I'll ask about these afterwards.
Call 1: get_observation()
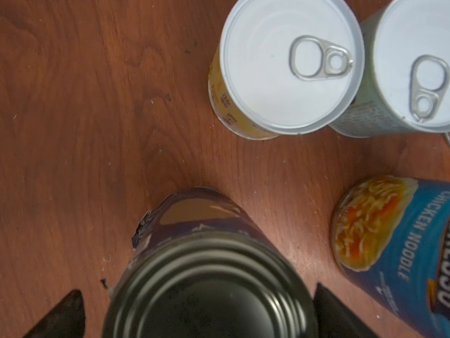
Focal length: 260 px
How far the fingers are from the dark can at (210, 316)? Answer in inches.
0.7 inches
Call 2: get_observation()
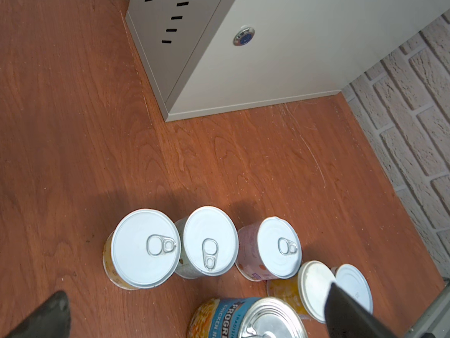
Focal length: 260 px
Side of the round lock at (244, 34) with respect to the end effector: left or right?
right
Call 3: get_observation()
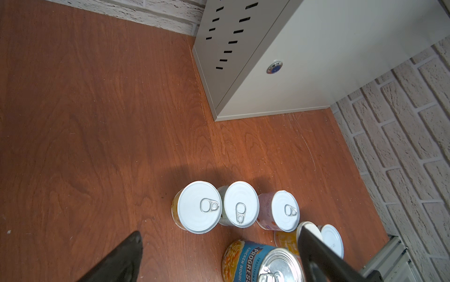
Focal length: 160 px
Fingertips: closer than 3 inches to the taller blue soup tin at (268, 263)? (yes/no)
no
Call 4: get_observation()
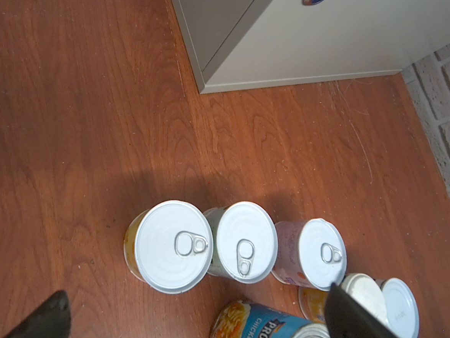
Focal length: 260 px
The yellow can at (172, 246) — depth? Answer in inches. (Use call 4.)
9.3 inches
